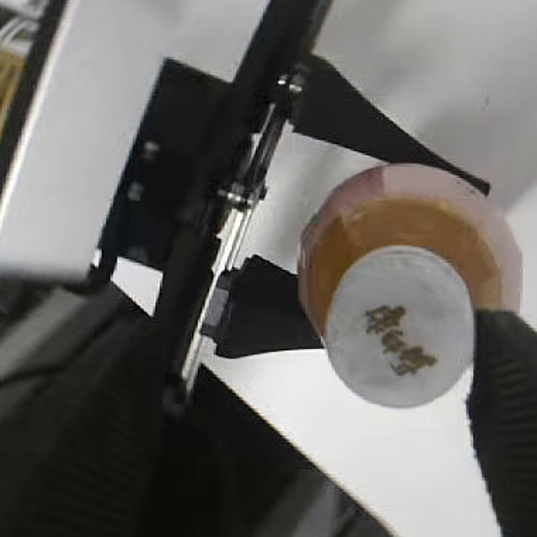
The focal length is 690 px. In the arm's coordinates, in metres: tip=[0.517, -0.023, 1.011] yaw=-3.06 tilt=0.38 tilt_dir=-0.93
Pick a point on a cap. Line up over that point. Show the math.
Cap: at (402, 327)
Spot straight below the gripper: (329, 346)
Error right in the picture ≈ 0.013 m
Error up in the picture ≈ 0.005 m
Picture right, in the arm's axes = (cos(yaw), sin(yaw)) = (cos(-3.06), sin(-3.06)) = (-0.997, -0.082)
Picture up, in the arm's axes = (-sin(yaw), cos(yaw)) = (0.082, -0.997)
Move = error right · picture right + error up · picture up = 0.013 · (-0.997, -0.082) + 0.005 · (0.082, -0.997) = (-0.013, -0.006) m
Target = tip + move = (0.517, -0.023) + (-0.013, -0.006) = (0.504, -0.029) m
Distance to move = √((-0.013)² + (-0.006)²) = 0.014 m
Lined up to begin with (within 0.02 m)? 0.014 < 0.02, so yes
